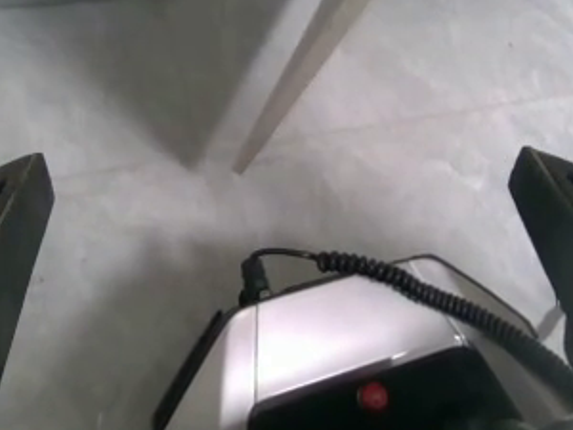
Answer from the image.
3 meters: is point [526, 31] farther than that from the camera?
No
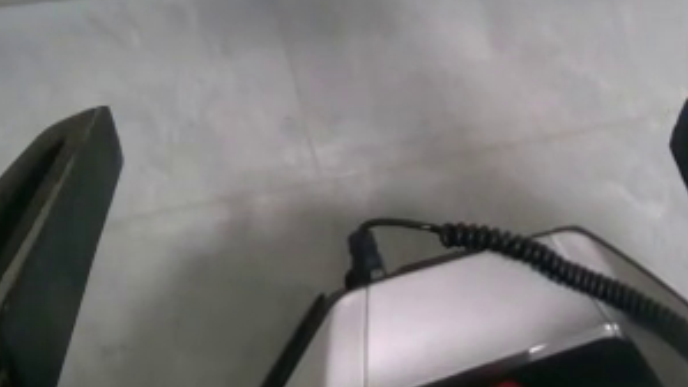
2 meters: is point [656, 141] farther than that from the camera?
No
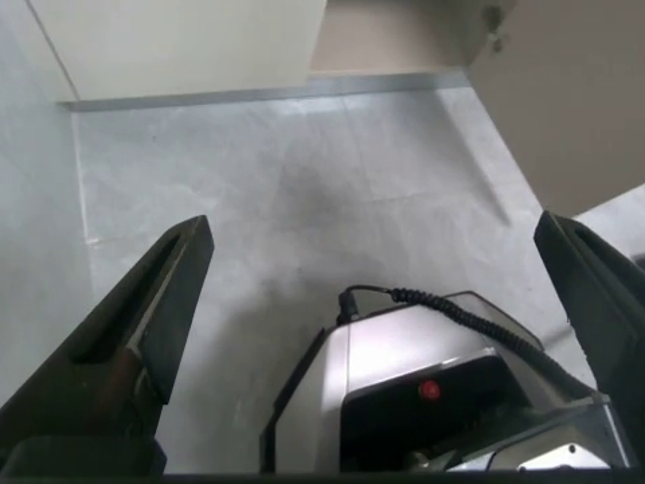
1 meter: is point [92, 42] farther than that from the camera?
No
